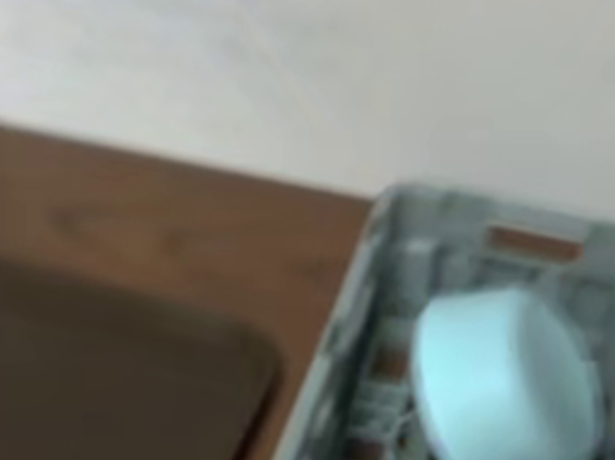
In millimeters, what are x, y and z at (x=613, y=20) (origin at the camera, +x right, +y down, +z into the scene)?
(206, -141, 512)

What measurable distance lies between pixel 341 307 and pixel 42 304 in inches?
9.28

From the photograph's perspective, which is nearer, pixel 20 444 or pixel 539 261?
pixel 20 444

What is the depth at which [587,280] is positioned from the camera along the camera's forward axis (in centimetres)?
50.1

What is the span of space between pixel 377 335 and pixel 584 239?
0.485 ft

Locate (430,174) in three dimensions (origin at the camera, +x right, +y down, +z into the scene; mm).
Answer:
(100, -44, 621)

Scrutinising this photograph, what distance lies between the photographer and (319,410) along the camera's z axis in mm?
370

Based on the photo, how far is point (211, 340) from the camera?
52.3 centimetres

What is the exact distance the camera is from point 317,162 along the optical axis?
0.647 metres

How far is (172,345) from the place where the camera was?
20.45 inches

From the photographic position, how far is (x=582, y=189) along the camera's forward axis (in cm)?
58.9

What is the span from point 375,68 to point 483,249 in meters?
0.164

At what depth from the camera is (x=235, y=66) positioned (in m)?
0.617

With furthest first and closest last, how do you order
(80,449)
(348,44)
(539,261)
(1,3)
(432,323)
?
(1,3) → (348,44) → (539,261) → (80,449) → (432,323)

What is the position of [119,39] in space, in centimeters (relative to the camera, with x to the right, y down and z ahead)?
(-14.5, -14.9, 63.6)

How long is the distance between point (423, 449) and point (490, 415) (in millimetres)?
87

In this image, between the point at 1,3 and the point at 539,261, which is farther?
the point at 1,3

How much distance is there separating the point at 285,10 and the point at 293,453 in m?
0.351

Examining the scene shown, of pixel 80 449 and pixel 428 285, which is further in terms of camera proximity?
pixel 428 285

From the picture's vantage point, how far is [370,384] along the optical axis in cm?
47.7

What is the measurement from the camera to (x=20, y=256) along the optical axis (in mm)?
584

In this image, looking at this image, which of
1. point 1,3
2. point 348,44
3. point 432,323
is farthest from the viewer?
point 1,3

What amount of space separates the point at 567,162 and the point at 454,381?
0.279 m
